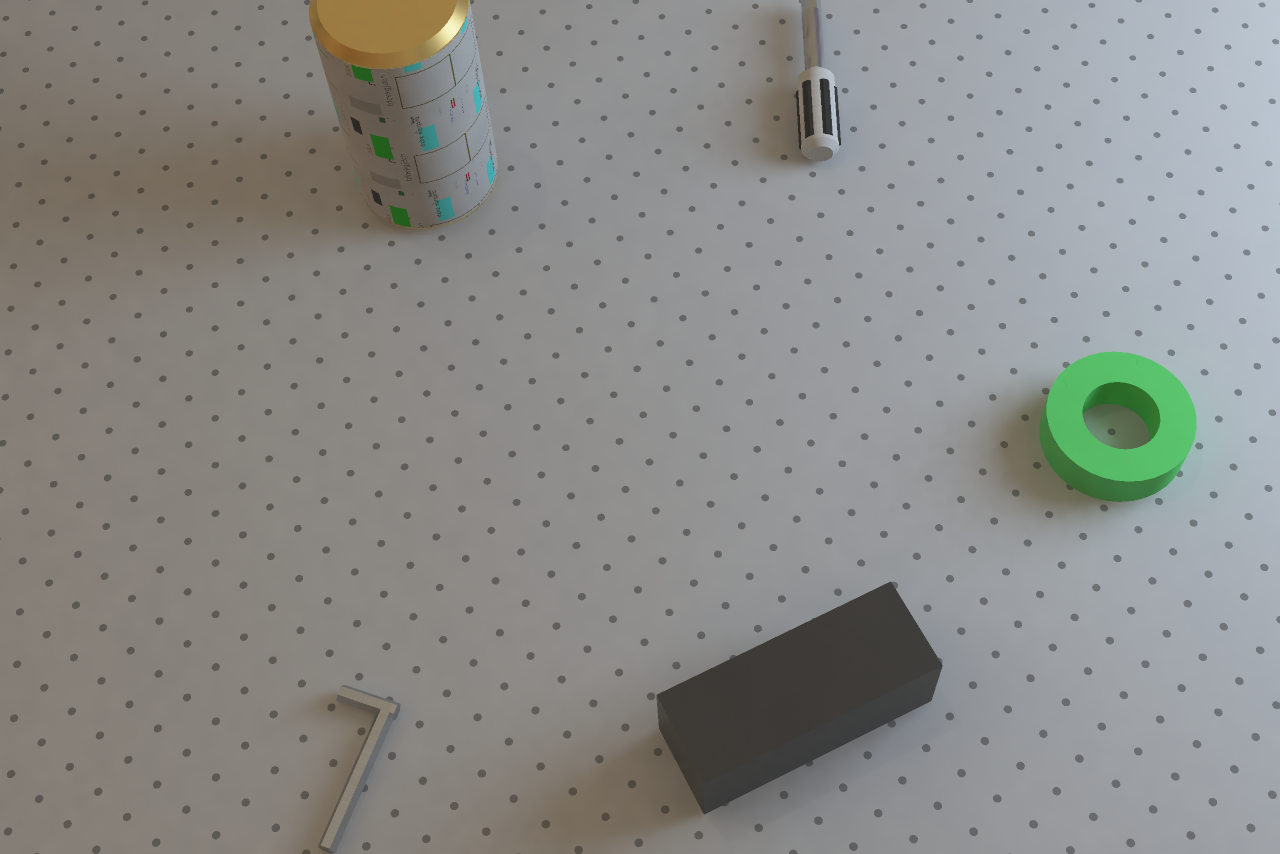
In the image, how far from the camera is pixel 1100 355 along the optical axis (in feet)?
2.495

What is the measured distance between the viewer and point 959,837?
68.4cm

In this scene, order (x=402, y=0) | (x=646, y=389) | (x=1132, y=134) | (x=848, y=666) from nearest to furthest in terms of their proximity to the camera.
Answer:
1. (x=848, y=666)
2. (x=402, y=0)
3. (x=646, y=389)
4. (x=1132, y=134)

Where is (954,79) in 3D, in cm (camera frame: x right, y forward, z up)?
(15.1, 85.7, 16.6)

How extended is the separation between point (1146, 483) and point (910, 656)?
0.136m

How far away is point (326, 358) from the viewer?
2.610ft

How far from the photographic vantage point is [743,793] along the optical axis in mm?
693

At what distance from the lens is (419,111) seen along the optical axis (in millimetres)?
749

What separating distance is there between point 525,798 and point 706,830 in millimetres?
72

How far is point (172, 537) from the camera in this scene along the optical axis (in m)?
0.756

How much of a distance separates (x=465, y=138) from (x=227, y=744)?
0.276 meters

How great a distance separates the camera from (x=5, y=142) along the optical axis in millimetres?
859

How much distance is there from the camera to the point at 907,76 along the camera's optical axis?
0.859 meters

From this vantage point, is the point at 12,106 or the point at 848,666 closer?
the point at 848,666

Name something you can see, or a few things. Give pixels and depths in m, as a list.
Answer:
- hex key (362, 762): 0.700 m
- block (797, 696): 0.672 m

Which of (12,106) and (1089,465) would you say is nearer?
(1089,465)

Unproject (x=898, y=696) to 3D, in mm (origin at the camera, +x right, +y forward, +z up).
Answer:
(99, 683, -103)

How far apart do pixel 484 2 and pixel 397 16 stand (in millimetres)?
169
